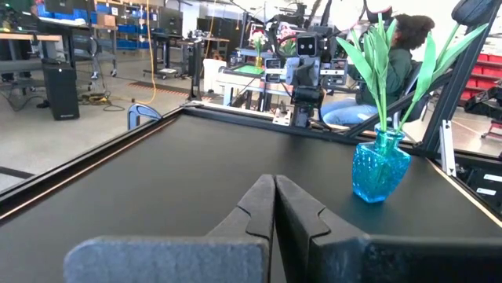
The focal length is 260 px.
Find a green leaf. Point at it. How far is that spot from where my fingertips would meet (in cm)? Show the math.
Where the fingertips would meet: at (276, 188), depth: about 11.0 cm
Green leaf: at (424, 82), depth: about 34.8 cm
Forward = object depth - fingertip depth = 34.8 - 11.0 = 23.8 cm
Right of the fingertips: about 22.8 cm
Down from the fingertips: about -10.4 cm
Distance = sqrt(forward^2 + right^2 + down^2) = sqrt(23.8^2 + 22.8^2 + (-10.4)^2) = 34.6 cm
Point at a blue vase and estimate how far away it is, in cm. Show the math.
Position in the image: (380, 163)
Edge pixels: (362, 197), (395, 131)
Size in the image = sqrt((395 - 362)^2 + (197 - 131)^2) = 74 px
Real size: about 12.6 cm
Depth = focal length * real size / size in the image = 260 * 12.6 / 74 = 44.3 cm
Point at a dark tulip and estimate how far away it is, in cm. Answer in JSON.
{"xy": [476, 18], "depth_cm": 29.0}
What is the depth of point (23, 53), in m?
3.119
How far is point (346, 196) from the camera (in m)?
0.455
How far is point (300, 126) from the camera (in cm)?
75.6
